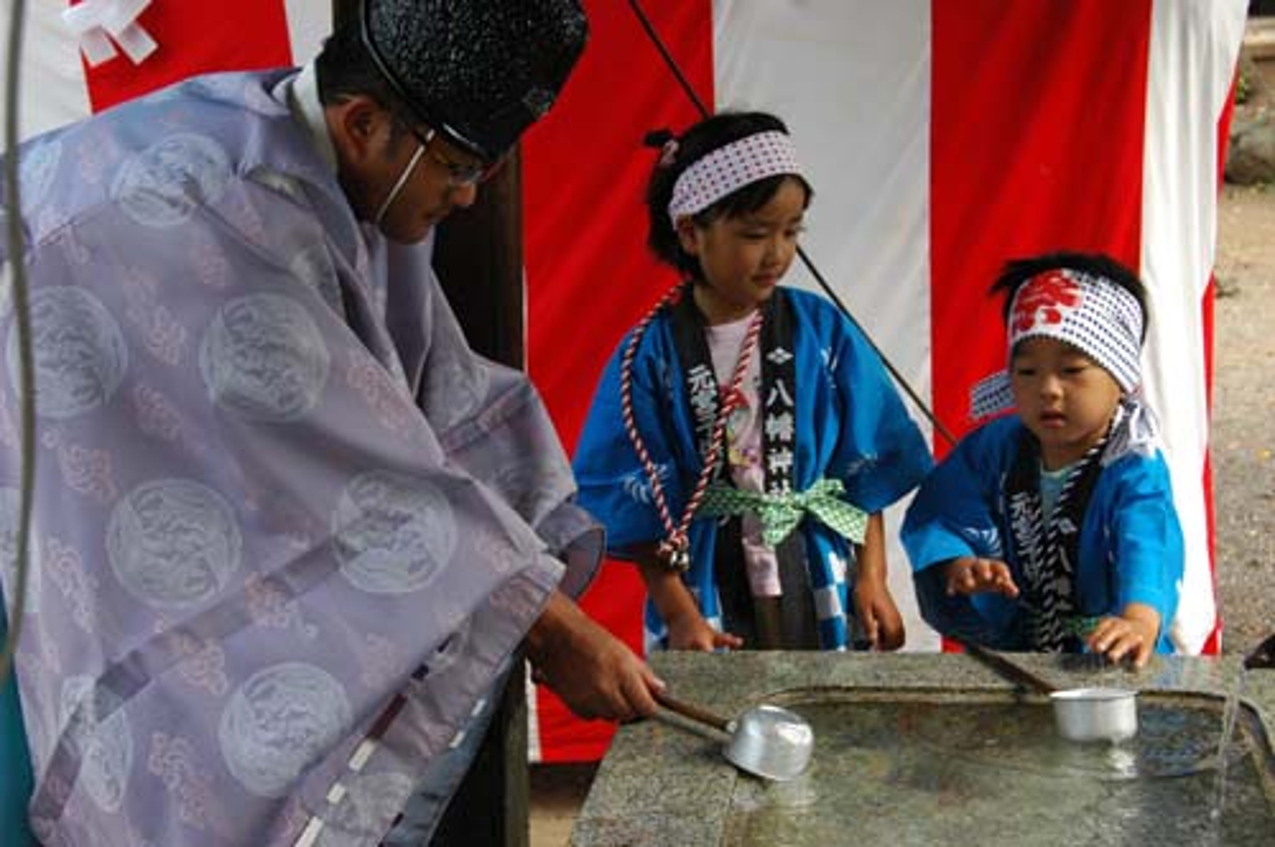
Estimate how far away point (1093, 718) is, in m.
2.146
